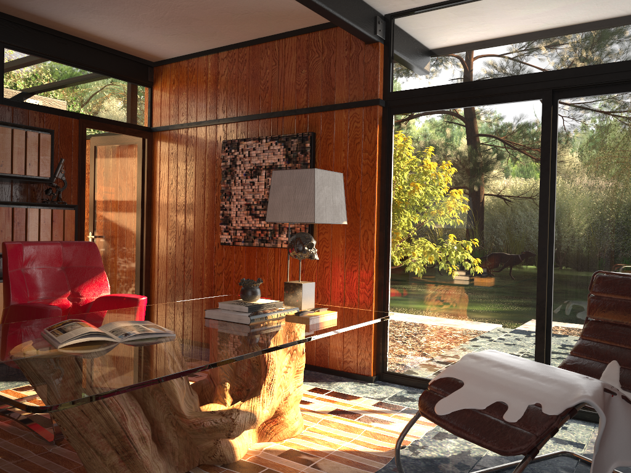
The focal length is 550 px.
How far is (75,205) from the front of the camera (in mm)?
4171

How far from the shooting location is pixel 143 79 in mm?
5016

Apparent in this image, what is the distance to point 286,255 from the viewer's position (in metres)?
4.23

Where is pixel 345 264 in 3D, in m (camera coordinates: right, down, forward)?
(0.22, 0.20, 3.94)

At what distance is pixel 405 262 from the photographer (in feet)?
12.3

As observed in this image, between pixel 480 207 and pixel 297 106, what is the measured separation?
63.1 inches

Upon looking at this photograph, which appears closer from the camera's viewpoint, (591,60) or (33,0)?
(591,60)

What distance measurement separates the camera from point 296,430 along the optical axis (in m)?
2.79

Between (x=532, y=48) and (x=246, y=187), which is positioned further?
(x=246, y=187)

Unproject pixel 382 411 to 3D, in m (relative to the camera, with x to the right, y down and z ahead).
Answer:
(0.39, 1.03, 3.20)

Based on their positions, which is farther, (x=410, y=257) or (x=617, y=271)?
(x=410, y=257)

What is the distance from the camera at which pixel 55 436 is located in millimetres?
2586

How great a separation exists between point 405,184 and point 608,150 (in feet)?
4.08

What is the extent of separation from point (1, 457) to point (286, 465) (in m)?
1.28

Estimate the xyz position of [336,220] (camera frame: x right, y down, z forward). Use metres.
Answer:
(0.11, -0.08, 2.87)

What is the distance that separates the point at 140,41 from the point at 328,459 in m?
3.64

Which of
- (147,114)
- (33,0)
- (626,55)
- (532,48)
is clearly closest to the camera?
(626,55)

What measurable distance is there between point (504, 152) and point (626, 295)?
118 cm

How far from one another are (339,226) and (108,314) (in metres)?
1.85

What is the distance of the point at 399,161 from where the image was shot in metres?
3.79

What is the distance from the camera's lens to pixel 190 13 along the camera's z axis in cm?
389

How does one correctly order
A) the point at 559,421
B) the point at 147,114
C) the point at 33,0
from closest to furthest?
the point at 559,421
the point at 33,0
the point at 147,114

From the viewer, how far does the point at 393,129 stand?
3.81m
